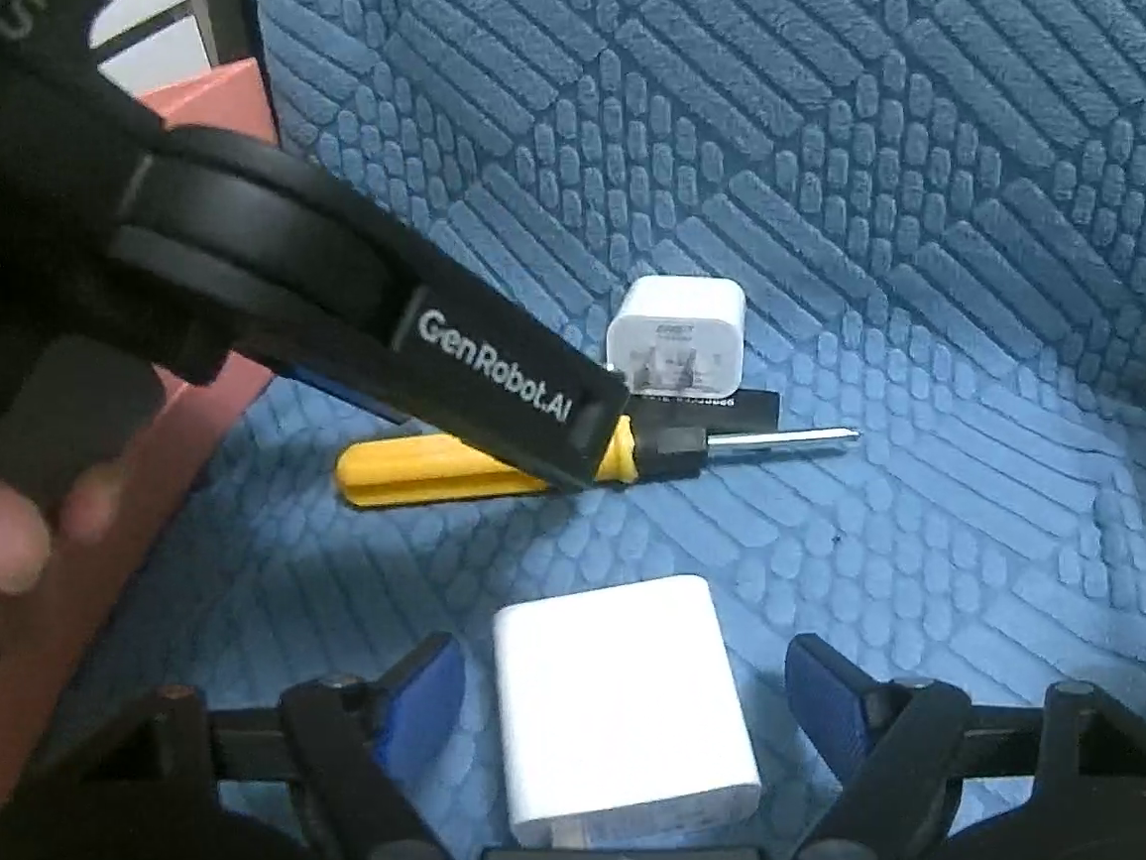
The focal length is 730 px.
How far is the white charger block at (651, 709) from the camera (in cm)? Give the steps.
Real span ≈ 4.9 cm
Opposite edges: (502, 736), (737, 695)
Span in pixels = √((737 - 502)² + (736 - 695)²) = 239 px
Depth = focal length × real span / span in pixels = 730 × 4.9 / 239 = 15.0 cm
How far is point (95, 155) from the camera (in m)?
0.062
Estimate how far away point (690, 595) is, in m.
0.162
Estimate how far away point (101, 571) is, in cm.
19.1
